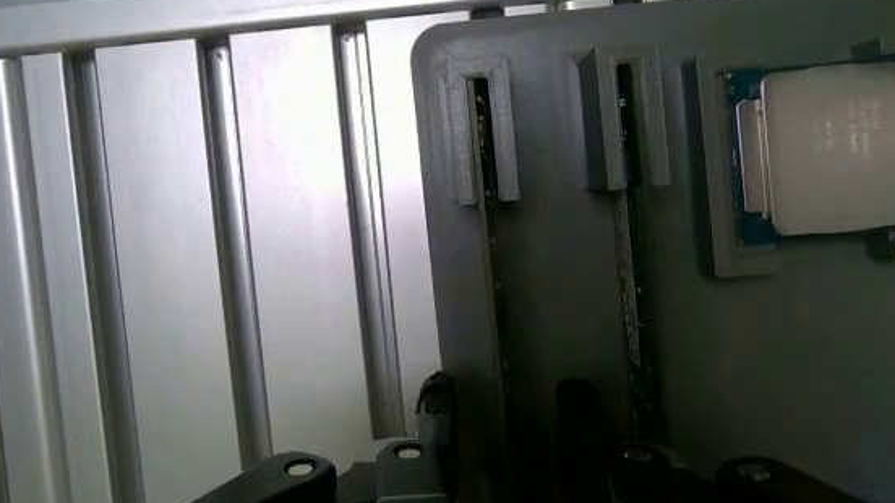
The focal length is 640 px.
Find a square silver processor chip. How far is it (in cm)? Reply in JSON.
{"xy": [837, 148], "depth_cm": 15.9}
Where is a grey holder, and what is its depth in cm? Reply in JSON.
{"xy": [837, 395], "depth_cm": 17.4}
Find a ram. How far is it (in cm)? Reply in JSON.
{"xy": [492, 278], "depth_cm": 16.4}
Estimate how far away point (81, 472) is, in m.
0.186
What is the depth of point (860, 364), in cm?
17.3
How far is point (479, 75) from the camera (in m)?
0.151
